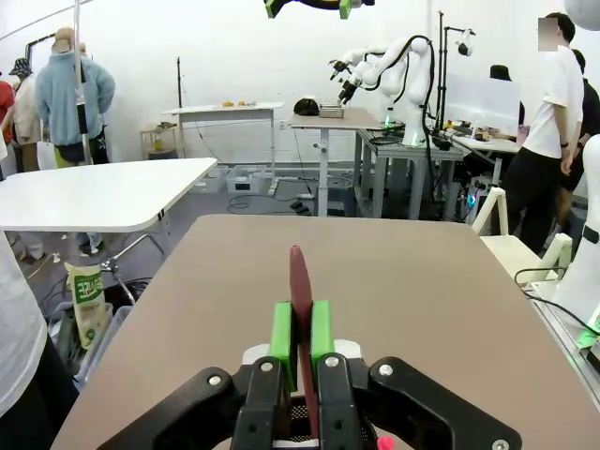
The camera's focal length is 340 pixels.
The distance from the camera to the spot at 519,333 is 38.7 centimeters.
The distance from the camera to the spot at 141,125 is 376.8 centimeters.
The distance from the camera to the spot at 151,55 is 336.5 centimeters.
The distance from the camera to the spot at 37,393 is 44.9 centimeters.
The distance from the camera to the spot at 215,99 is 362.9 centimeters.
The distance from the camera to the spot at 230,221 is 69.6 centimeters.
